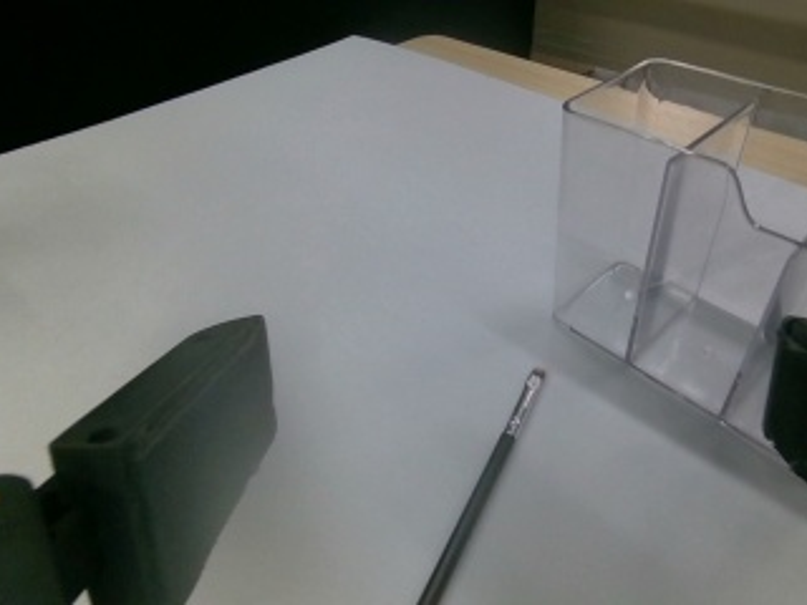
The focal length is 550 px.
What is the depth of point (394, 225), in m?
0.311
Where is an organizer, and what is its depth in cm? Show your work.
Position in the image: (767, 202)
Edge pixels: (725, 423), (806, 97)
Apparent size = √((806 − 725)² + (423 − 97)²) = 336 px
True size ≈ 11.7 cm
Distance from the camera = focal length × true size ÷ apparent size = 550 × 11.7 ÷ 336 = 19.2 cm
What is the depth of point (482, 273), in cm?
27.7
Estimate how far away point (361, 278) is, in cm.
27.8
